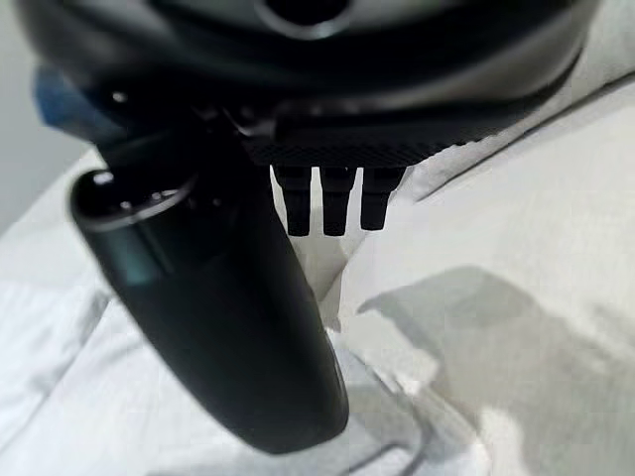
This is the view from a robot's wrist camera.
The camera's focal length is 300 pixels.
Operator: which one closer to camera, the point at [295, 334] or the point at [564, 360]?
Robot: The point at [295, 334].
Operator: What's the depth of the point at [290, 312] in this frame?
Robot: 3.0 inches.
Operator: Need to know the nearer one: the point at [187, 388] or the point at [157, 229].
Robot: The point at [157, 229].
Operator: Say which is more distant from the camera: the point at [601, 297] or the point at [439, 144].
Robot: The point at [601, 297].
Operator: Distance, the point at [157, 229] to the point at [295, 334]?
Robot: 1.7 inches.
